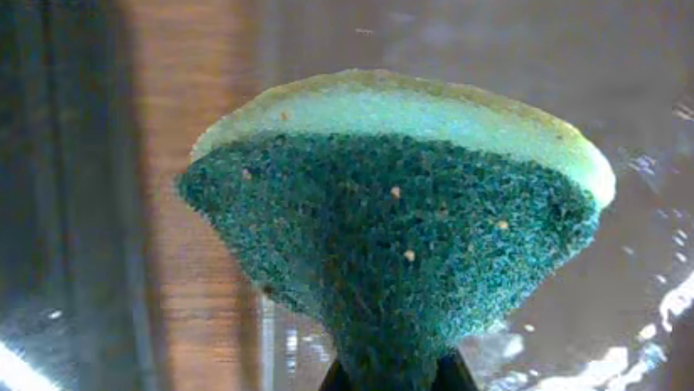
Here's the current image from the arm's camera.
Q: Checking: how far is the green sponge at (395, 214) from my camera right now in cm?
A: 7.2
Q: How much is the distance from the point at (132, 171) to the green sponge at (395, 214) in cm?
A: 20.6
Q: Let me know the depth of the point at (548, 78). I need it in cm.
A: 23.4
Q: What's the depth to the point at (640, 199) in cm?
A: 25.3
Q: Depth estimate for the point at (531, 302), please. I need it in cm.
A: 27.3
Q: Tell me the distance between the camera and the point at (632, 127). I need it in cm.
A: 24.1
